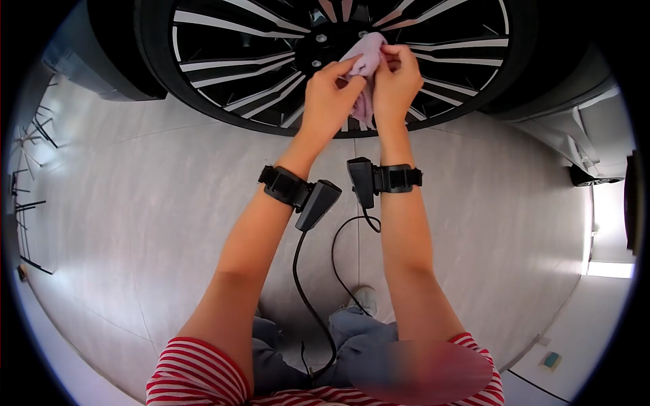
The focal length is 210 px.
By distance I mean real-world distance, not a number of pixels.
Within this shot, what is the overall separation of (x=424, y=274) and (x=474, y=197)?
25.18 inches

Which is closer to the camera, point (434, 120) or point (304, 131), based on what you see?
point (304, 131)

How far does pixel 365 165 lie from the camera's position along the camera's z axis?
0.27 metres

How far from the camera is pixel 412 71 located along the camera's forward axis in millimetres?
203

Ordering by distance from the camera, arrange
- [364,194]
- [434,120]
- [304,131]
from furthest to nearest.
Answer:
[434,120] → [364,194] → [304,131]

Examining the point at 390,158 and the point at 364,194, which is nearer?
the point at 390,158

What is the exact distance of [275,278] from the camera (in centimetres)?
54.8

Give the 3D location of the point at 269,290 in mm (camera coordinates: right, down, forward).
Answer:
(-157, 249, 544)

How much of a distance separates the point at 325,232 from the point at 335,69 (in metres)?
0.44

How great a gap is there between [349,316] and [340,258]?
18.4 cm

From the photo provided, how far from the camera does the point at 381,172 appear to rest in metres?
0.27

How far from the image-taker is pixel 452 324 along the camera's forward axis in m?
0.18

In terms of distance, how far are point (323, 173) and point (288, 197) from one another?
1.183 ft

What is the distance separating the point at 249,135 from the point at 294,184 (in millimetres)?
405

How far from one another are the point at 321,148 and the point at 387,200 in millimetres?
121

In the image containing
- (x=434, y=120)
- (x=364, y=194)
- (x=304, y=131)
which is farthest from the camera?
(x=434, y=120)

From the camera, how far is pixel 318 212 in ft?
0.85

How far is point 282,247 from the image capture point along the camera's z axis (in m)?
0.56

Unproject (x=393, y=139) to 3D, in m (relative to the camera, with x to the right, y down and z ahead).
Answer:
(0.089, -0.081, 0.247)

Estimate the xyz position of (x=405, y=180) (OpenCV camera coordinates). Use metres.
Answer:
(0.103, -0.029, 0.249)

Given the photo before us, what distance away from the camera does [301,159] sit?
0.23 metres

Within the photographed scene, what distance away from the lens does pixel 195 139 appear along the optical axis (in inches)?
21.30
